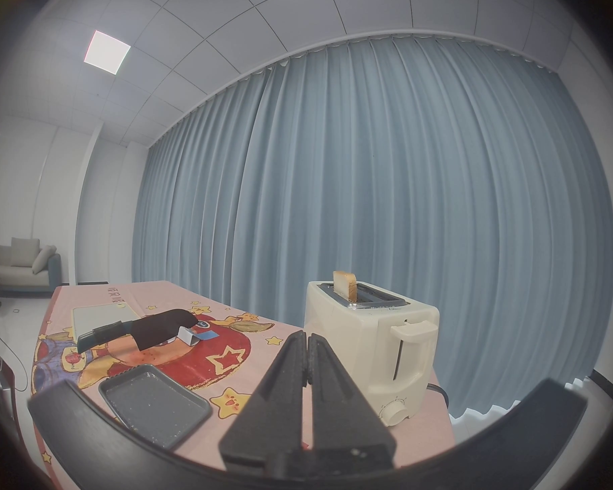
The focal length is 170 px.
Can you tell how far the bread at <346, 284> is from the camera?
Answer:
About 23.4 cm.
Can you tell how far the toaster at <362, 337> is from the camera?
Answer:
About 14.6 cm.
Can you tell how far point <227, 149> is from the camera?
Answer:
About 134.0 cm.
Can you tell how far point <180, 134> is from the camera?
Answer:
About 190.2 cm.
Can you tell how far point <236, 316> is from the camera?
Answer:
About 50.2 cm.
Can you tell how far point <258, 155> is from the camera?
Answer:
About 120.5 cm.
